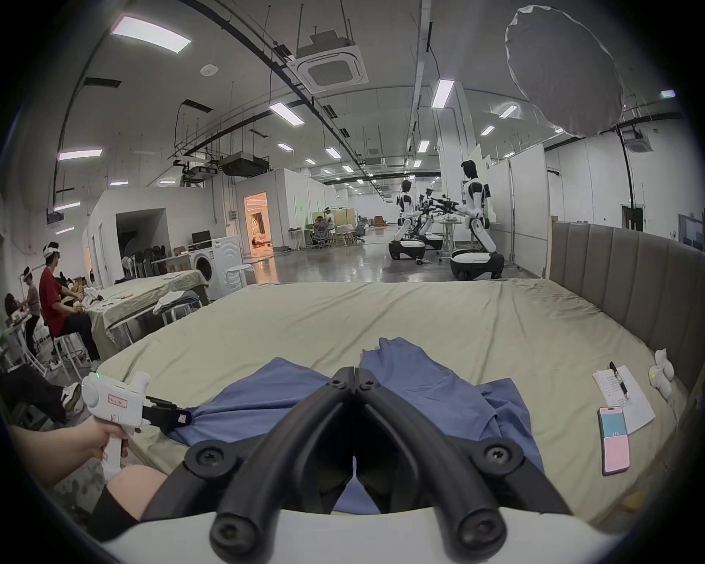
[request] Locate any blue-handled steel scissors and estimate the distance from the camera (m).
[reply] Not in frame.
